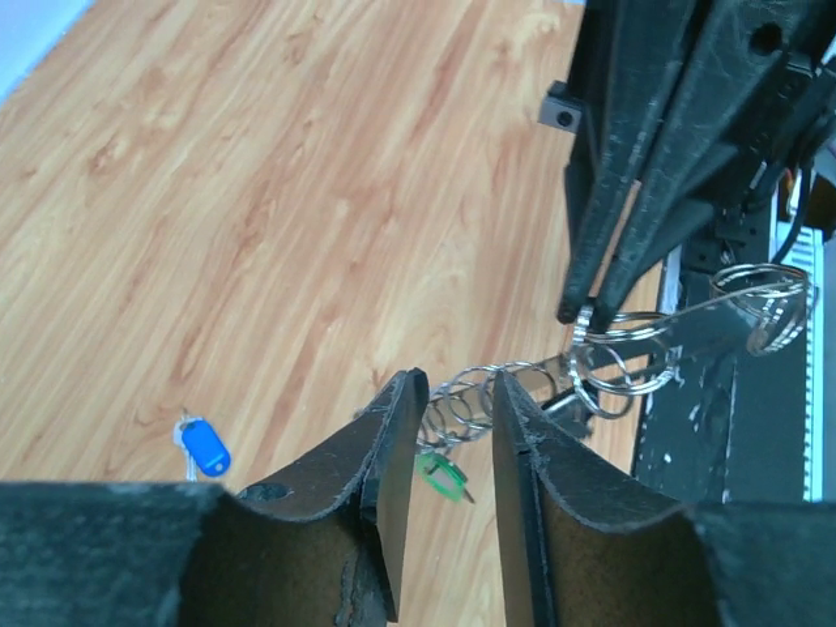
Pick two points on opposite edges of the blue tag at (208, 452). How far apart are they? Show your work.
Real size ≈ 5.0 cm
Edges: (188, 421), (223, 474)
Size in the image = sqrt((223 - 188)^2 + (474 - 421)^2) = 64 px
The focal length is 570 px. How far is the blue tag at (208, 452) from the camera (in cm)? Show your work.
Depth = focal length * real size / size in the image = 570 * 5.0 / 64 = 44.5 cm
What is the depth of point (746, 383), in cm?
43.6
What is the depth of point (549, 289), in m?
0.484
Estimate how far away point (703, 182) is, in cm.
17.7
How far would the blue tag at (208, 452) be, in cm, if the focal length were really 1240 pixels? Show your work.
Depth = focal length * real size / size in the image = 1240 * 5.0 / 64 = 96.9 cm
